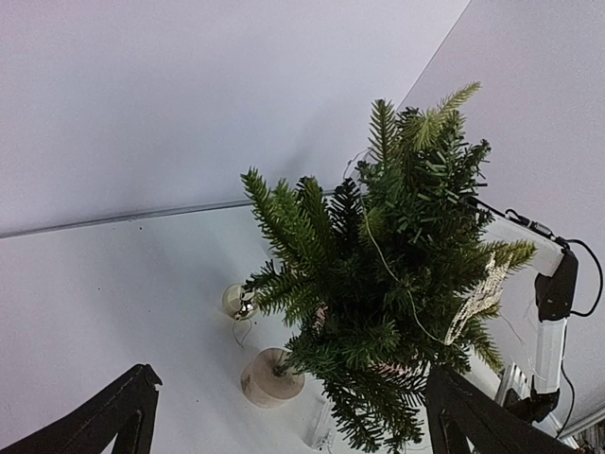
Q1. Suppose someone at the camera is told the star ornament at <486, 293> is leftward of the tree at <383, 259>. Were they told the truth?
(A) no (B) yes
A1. A

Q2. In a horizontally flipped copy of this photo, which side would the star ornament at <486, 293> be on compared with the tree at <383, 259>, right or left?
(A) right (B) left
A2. B

